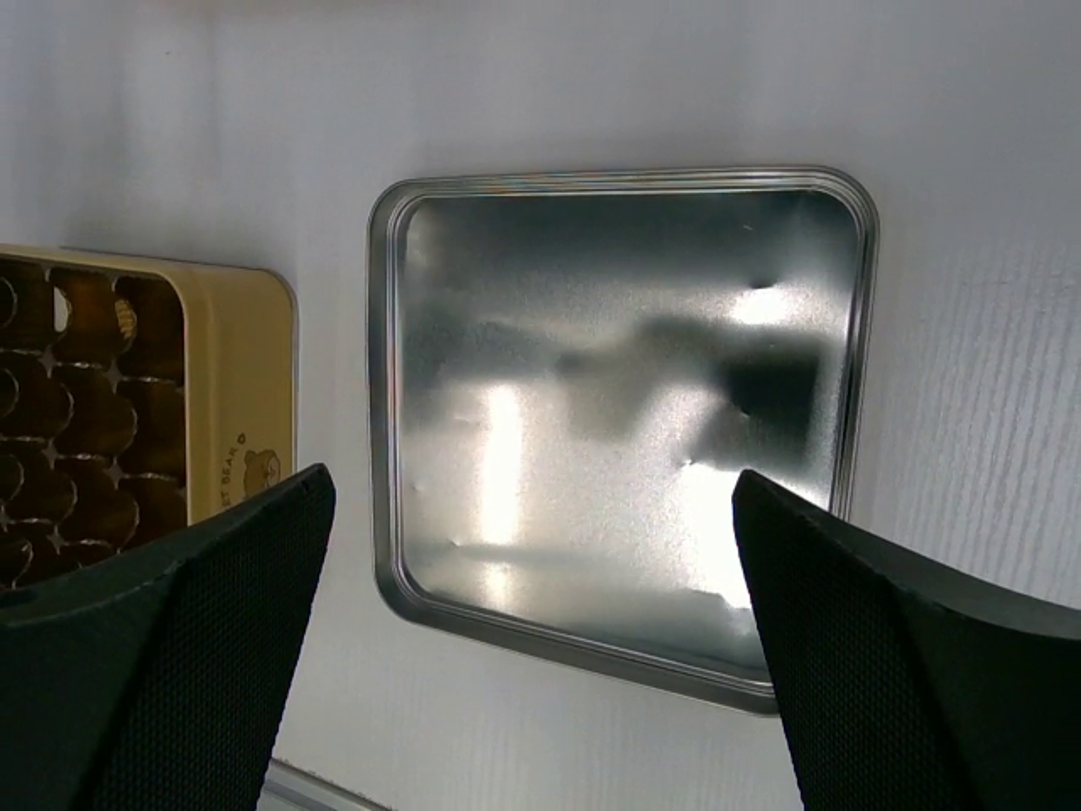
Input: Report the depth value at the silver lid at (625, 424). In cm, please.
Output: 24.7 centimeters
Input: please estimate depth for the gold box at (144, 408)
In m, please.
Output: 0.283 meters
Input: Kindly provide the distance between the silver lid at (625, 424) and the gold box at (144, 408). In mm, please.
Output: 206 millimeters
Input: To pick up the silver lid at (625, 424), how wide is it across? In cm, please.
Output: 19.3 centimeters
